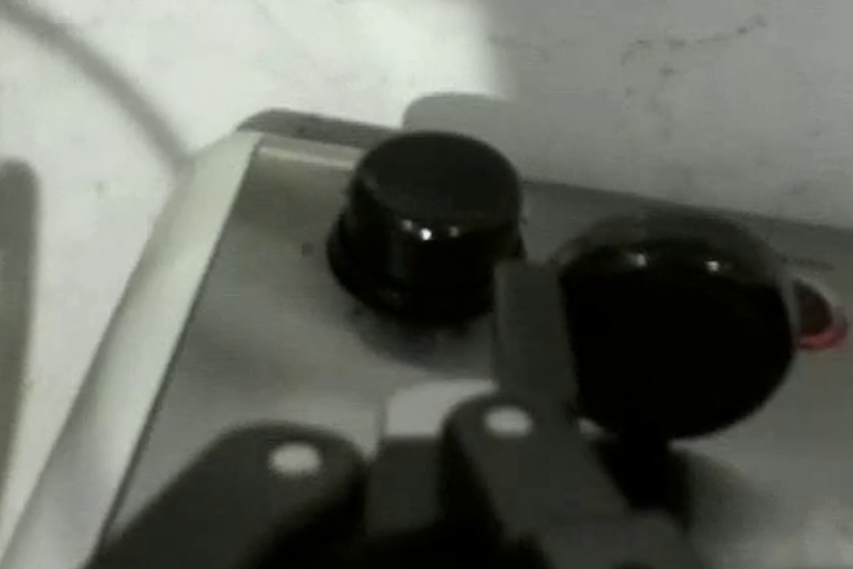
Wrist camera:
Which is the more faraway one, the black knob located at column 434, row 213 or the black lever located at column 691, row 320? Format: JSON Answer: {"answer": "black knob"}
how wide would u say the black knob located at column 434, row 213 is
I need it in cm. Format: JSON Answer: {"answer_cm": 2.6}
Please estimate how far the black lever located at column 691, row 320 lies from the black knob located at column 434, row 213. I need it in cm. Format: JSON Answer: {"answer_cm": 4.8}
